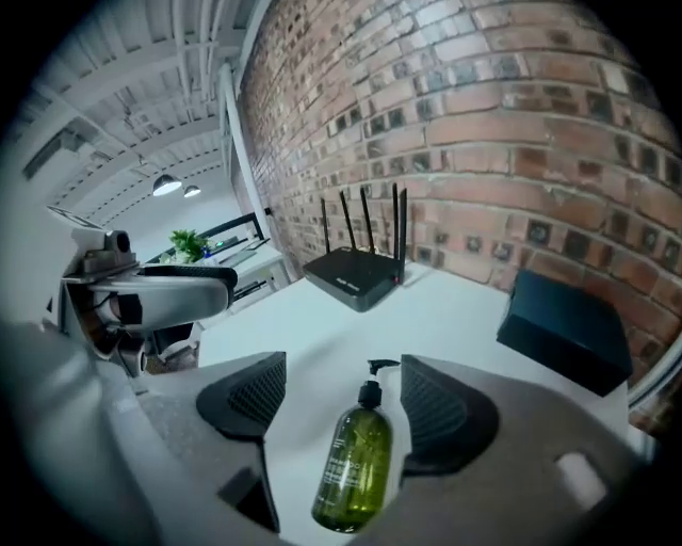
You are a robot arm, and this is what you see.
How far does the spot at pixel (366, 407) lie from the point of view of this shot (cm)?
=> About 13.8 centimeters.
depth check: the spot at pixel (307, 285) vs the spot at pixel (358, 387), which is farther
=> The spot at pixel (307, 285).
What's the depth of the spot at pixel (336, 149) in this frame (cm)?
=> About 48.6 centimeters.
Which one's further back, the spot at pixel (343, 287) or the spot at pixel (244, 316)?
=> The spot at pixel (244, 316).
